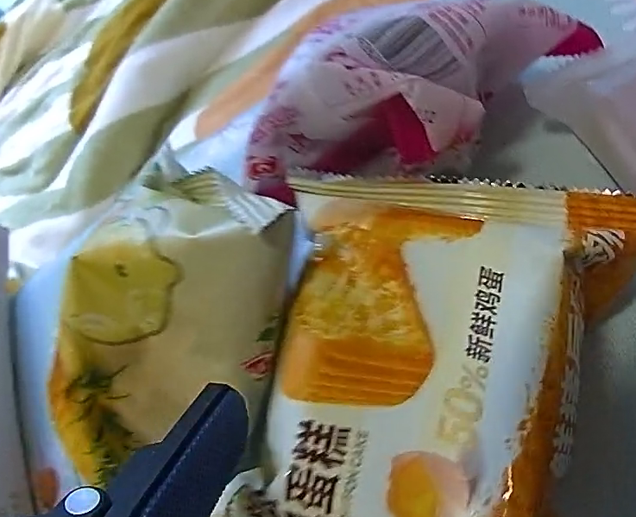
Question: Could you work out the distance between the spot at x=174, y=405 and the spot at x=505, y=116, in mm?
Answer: 141 millimetres

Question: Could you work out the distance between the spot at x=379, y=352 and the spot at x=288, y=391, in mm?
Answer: 21 millimetres

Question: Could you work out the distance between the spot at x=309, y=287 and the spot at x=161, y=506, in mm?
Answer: 58 millimetres

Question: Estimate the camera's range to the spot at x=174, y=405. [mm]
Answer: 132 millimetres

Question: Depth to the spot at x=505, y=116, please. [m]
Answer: 0.174 metres

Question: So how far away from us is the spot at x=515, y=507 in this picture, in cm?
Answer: 8.6 centimetres

